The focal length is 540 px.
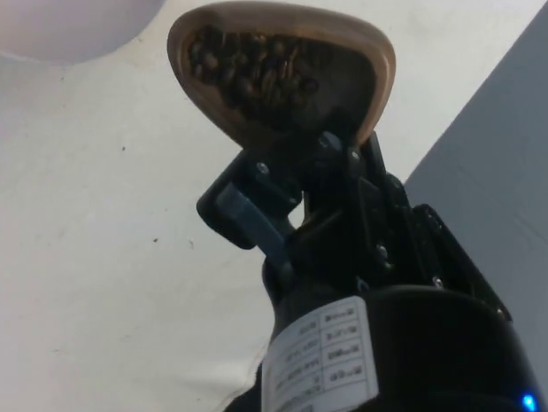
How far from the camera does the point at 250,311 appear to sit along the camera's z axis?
68.0 centimetres

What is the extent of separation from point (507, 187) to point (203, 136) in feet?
3.385

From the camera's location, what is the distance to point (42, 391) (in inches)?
21.90

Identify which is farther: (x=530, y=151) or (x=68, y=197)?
(x=530, y=151)

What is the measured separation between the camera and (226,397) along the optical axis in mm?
823

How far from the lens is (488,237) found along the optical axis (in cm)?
129.9

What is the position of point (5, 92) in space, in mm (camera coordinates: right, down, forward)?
(-162, -68, 330)

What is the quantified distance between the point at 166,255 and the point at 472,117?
103.3 cm

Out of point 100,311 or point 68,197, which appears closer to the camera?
point 68,197

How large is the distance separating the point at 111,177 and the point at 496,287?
1.099 meters

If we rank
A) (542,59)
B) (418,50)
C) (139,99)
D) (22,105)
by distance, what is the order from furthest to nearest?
(542,59)
(418,50)
(139,99)
(22,105)

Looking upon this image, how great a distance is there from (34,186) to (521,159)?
1.146m

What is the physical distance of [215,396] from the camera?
799 mm

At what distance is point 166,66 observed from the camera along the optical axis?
37.8 cm

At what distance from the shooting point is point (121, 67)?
36.0 cm

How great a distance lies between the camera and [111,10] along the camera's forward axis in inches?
11.53

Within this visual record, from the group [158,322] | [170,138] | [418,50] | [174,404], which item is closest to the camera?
[170,138]

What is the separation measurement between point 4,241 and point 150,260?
13.7cm

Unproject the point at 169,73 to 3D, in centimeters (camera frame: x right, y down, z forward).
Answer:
(-7.4, -9.3, 38.3)

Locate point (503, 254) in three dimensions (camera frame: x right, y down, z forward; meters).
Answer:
(0.539, 0.115, 1.273)

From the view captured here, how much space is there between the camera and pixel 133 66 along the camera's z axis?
36.4 centimetres

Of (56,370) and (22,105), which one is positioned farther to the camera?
(56,370)

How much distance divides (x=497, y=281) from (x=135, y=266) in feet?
3.350
